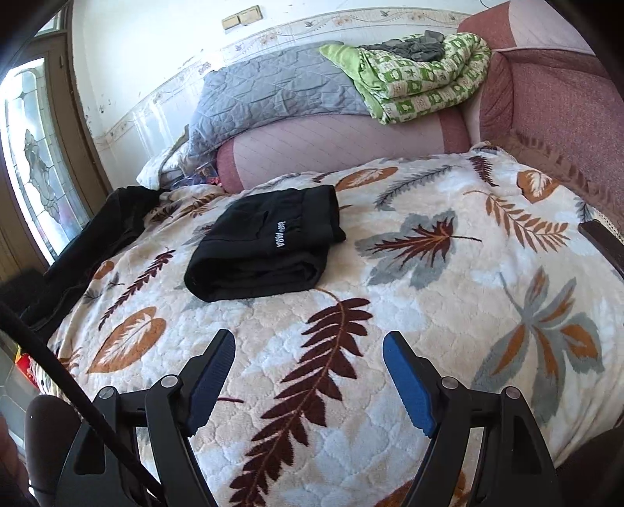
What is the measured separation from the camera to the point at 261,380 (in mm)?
173

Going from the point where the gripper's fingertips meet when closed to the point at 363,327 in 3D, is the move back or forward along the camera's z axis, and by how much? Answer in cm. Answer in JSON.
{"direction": "forward", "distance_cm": 6.3}

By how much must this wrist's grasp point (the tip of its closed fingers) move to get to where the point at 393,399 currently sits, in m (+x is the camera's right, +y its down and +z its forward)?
(0.056, 0.050, 0.006)

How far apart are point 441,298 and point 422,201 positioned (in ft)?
0.66

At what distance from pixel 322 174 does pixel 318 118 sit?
175 millimetres

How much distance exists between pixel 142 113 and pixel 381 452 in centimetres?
142.8

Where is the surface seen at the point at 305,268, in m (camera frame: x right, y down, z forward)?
(-0.003, 0.000, 0.254)

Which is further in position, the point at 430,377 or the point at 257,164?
the point at 257,164

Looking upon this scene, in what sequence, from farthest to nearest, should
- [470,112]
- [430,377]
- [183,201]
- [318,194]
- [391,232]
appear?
[183,201], [470,112], [318,194], [391,232], [430,377]

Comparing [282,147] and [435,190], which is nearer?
[435,190]

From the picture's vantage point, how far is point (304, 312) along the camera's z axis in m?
0.23

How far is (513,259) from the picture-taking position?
186 millimetres

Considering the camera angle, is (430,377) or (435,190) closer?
(430,377)

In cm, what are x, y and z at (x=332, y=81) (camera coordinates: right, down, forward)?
(6.5, -49.5, 49.2)

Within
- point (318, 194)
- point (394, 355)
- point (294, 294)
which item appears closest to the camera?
point (394, 355)

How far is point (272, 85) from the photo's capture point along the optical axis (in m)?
0.53

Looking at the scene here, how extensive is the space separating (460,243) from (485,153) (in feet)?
1.44

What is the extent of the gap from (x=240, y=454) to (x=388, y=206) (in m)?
0.36

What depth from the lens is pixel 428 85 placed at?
397mm

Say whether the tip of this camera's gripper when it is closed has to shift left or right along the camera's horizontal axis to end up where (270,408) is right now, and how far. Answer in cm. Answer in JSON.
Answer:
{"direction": "left", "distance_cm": 2.9}

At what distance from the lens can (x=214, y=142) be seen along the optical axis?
0.66 m

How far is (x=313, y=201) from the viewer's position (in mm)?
321

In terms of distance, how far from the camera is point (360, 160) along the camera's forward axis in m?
0.60

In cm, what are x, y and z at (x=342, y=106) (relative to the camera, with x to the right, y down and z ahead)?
(9.1, -43.2, 52.9)

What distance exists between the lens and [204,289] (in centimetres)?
27.7

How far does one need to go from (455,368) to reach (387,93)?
552mm

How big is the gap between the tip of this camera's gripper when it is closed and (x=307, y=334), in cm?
7.6
